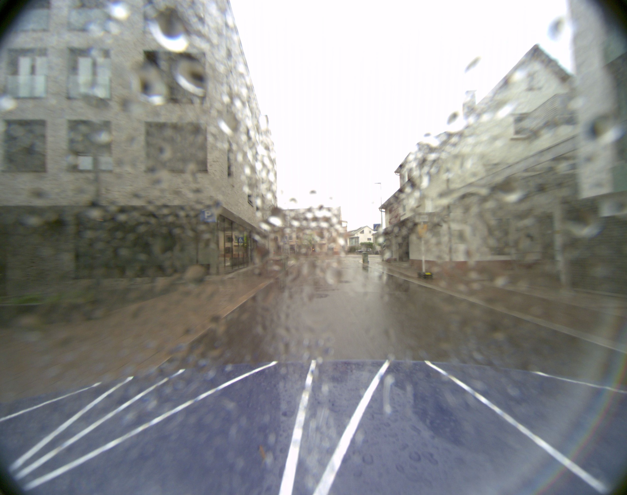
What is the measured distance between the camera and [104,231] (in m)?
16.9

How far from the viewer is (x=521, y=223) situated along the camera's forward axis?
10288 millimetres

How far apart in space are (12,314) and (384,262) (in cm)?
2129

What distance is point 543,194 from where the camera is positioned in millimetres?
9292

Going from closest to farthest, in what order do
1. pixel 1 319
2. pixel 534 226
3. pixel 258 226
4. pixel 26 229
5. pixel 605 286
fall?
pixel 1 319, pixel 605 286, pixel 534 226, pixel 26 229, pixel 258 226

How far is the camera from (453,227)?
10566 mm

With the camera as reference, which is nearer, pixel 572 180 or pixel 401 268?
pixel 572 180

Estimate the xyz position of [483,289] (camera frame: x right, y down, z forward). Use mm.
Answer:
(7968, 1869, 10379)

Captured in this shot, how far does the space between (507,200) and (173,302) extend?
14.7m

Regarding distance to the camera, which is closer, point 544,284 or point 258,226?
point 544,284

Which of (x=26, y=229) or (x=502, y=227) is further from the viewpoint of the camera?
(x=26, y=229)

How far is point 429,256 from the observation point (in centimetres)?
1235

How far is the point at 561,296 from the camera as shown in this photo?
727 centimetres

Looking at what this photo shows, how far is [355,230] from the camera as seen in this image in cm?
7995

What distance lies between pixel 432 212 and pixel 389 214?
29.9 ft

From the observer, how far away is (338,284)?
32.7ft

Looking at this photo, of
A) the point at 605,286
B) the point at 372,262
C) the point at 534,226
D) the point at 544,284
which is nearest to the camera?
the point at 605,286

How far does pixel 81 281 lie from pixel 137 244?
5157 mm

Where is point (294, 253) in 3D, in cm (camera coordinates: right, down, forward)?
(-506, 82, 5443)

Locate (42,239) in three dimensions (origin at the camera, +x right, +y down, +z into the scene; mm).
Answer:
(-14421, -574, 11686)

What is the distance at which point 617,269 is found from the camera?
732cm

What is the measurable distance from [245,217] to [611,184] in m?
15.4

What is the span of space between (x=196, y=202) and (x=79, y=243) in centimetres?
800
